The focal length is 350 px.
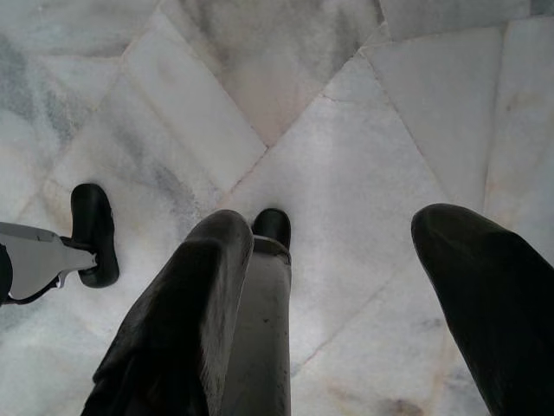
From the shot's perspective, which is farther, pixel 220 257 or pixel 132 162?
pixel 132 162

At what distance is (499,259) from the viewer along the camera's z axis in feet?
0.224

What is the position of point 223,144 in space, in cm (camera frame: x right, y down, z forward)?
(-9.2, -10.5, 61.7)

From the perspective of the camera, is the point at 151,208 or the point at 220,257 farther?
the point at 151,208

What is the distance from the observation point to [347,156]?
60.8 centimetres

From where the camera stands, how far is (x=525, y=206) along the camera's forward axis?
23.84 inches

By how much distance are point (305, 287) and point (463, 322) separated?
577 mm

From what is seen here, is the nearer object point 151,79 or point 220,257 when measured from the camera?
point 220,257

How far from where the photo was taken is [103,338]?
677 mm

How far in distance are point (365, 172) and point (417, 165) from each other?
0.089 metres

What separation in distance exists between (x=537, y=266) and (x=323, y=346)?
0.639 meters

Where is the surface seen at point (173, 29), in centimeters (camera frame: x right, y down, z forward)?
(-17.6, -30.0, 60.0)

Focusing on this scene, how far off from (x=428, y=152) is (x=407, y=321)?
0.305m

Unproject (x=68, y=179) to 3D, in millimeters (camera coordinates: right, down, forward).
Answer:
(-381, -45, 643)

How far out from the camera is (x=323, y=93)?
0.598m

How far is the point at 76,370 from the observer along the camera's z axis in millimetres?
690

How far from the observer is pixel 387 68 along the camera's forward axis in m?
0.587

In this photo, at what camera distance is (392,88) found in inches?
23.26

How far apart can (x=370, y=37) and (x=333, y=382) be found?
618 mm

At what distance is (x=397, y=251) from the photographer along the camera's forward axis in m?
0.623

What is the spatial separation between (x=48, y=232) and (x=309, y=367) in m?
0.495
